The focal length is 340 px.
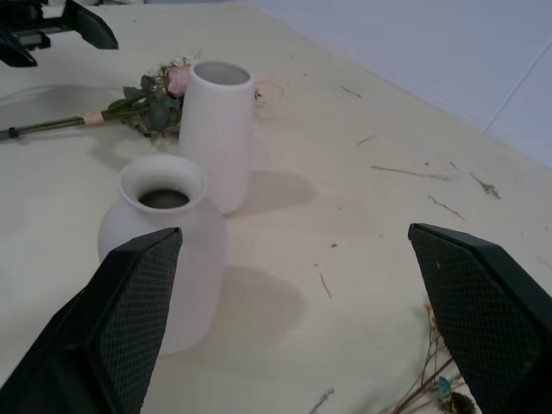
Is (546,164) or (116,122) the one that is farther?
(546,164)

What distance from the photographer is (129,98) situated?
0.378 m

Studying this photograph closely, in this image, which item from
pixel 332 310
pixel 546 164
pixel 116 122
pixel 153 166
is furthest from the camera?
pixel 546 164

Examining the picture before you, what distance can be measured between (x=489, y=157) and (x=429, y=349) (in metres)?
0.409

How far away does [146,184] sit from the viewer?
19.5cm

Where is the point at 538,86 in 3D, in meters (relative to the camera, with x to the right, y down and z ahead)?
(0.425, -0.191, 0.534)

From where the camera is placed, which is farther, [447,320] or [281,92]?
[281,92]

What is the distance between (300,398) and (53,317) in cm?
21.5

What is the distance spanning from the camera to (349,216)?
0.377 m

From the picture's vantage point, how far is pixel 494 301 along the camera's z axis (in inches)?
2.62

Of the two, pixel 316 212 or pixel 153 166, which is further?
pixel 316 212

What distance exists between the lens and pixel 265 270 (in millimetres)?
303

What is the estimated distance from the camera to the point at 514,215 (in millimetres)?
451

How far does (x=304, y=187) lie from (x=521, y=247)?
0.898 feet

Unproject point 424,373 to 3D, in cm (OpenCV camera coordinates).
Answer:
(12.0, 13.0, 26.3)

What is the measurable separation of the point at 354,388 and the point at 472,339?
203mm

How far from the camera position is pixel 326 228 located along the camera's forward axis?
1.169 feet

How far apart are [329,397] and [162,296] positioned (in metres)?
0.200

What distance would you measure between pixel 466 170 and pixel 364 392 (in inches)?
15.57

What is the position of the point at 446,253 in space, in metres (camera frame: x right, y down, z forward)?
(0.043, 0.012, 0.084)

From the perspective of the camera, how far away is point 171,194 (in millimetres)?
203

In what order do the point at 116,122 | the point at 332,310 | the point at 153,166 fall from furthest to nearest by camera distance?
the point at 116,122 > the point at 332,310 > the point at 153,166

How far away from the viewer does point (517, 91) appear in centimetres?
55.5
